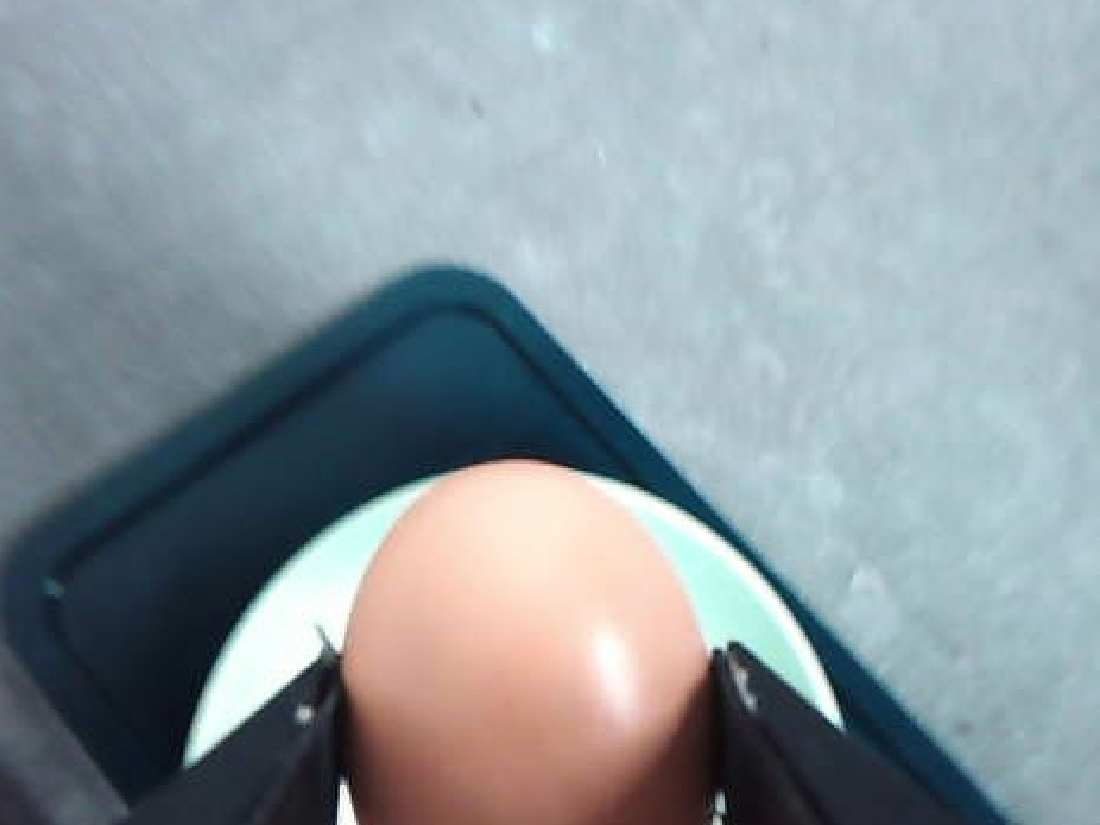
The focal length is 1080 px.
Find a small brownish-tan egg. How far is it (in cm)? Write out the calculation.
Location: (528, 697)
Edge pixels: (348, 735), (709, 717)
Span in pixels = sqrt((709 - 348)^2 + (735 - 717)^2) = 361 px
Real span: about 3.9 cm
Distance from the camera = focal length * real span / span in pixels = 1080 * 3.9 / 361 = 11.7 cm
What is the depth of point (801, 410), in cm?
33.3
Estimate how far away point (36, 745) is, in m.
0.268
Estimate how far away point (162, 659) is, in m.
0.276
